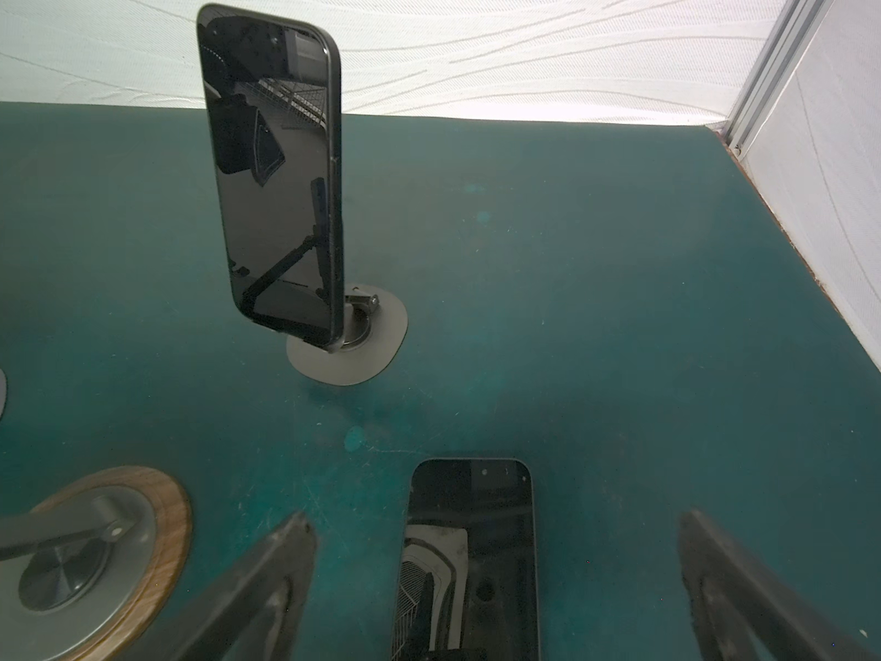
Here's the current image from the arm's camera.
Input: If the robot picked up the grey stand at pixel [377, 320] and carried it to the phone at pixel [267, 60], would that object end up farther from the camera or closer to it than where it started?
Output: closer
Input: As seen in the picture, which way should the gripper move horizontally to make room between itself and the phone?
Output: right
Input: When the grey stand at pixel [377, 320] is moved to the phone, is the motion up or down in the image?
Output: up
Input: which way should the gripper go, right or left, to give the grey stand at pixel [377, 320] more room?
Output: right
